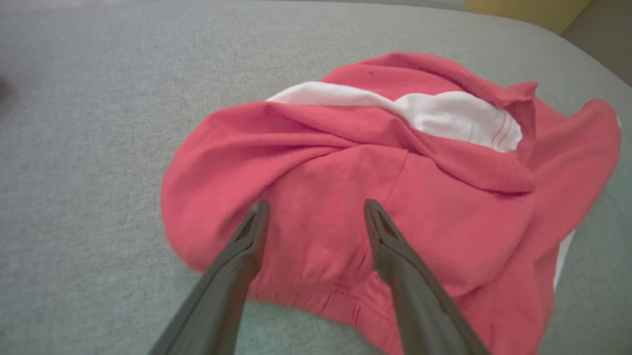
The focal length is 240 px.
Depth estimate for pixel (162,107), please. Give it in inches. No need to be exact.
Around 7 inches.
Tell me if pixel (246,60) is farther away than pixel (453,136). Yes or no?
yes
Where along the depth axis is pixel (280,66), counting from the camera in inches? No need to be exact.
About 8 inches.
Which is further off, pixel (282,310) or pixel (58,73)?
Pixel (58,73) is farther.
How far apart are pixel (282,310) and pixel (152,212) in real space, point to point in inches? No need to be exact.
They're about 4 inches apart.
